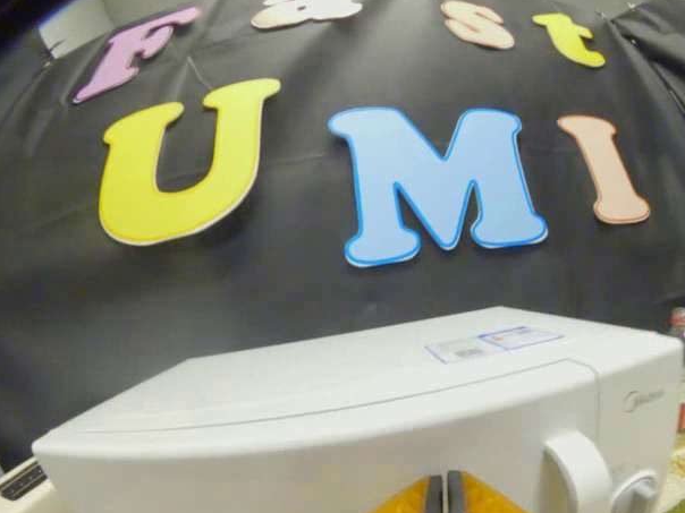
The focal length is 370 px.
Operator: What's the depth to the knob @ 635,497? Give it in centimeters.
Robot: 11.5cm
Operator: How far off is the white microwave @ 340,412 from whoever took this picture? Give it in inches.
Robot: 5.8in
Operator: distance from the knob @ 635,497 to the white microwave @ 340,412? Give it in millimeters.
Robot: 194mm
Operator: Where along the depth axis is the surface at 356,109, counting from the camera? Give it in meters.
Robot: 0.627m
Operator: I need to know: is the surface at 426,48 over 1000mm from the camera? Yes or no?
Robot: no
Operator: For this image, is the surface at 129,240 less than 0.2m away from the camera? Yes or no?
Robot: no
